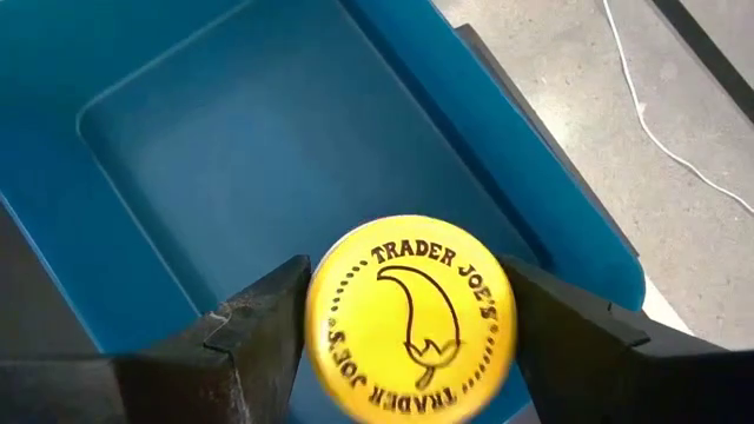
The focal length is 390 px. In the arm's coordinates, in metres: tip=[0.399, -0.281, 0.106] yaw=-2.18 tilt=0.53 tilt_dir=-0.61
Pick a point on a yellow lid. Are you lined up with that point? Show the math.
Yellow lid: at (412, 307)
Spot straight below the gripper: (413, 276)
Gap right in the image ≈ -0.002 m
Gap up in the image ≈ -0.008 m
Image right, in the arm's axes = (cos(yaw), sin(yaw)) = (cos(-2.18), sin(-2.18)) = (-0.572, -0.820)
Image up, in the arm's axes = (-sin(yaw), cos(yaw)) = (0.820, -0.572)
Move = gap right × image right + gap up × image up = -0.002 × (-0.572, -0.820) + (-0.008) × (0.820, -0.572) = (-0.005, 0.006) m
Goal = tip + move = (0.399, -0.281) + (-0.005, 0.006) = (0.394, -0.275) m
Distance to move = √((-0.005)² + 0.006²) = 0.008 m
Lined up (within 0.02 m)? 0.008 < 0.02, so yes
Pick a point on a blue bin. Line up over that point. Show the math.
Blue bin: at (226, 127)
Spot straight below the gripper: (413, 276)
Gap right in the image ≈ -0.096 m
Gap up in the image ≈ 0.083 m
Image right, in the arm's axes = (cos(yaw), sin(yaw)) = (cos(-2.18), sin(-2.18)) = (-0.572, -0.820)
Image up, in the arm's axes = (-sin(yaw), cos(yaw)) = (0.820, -0.572)
Move = gap right × image right + gap up × image up = -0.096 × (-0.572, -0.820) + 0.083 × (0.820, -0.572) = (0.123, 0.031) m
Goal = tip + move = (0.399, -0.281) + (0.123, 0.031) = (0.522, -0.250) m
Distance to move = √(0.123² + 0.031²) = 0.127 m
Lined up to begin with (within 0.02 m)? 0.127 ≥ 0.02, so no
